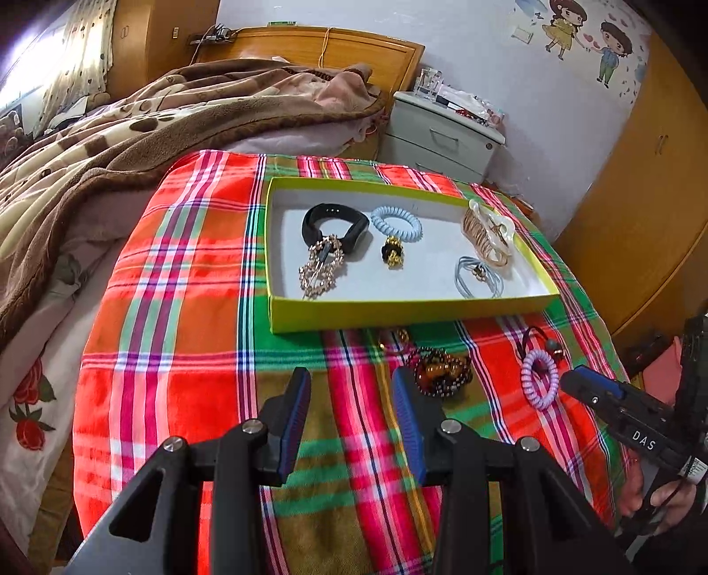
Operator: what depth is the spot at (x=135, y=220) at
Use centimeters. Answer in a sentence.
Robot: Along the camera's viewing axis, the spot at (x=135, y=220) is 29.3 cm out.
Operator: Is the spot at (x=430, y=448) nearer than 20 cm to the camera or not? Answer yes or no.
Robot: yes
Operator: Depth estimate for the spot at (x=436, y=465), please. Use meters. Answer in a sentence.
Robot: The distance from the camera to the spot at (x=436, y=465) is 0.065 m.
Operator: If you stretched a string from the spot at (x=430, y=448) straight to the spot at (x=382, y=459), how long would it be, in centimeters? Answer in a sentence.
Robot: distance from the spot at (x=430, y=448) to the spot at (x=382, y=459) is roughly 7.5 cm
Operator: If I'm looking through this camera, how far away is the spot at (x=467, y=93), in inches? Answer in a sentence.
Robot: The camera is separated from the spot at (x=467, y=93) by 30.3 in.
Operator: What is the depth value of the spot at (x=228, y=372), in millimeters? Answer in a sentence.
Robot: In camera coordinates, the spot at (x=228, y=372) has a depth of 141 mm.
